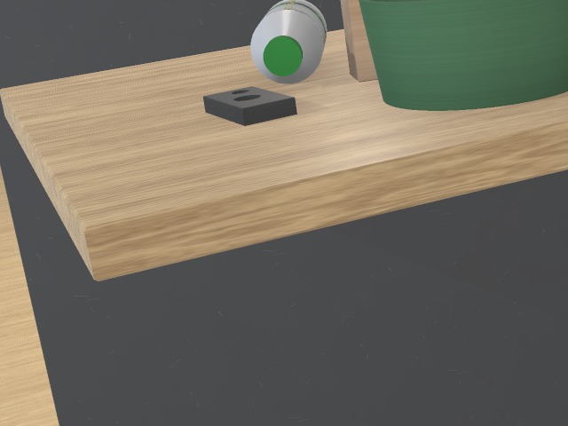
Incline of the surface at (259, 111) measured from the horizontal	90°
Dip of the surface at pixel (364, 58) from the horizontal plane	90°
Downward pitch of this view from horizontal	16°
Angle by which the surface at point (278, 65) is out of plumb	0°
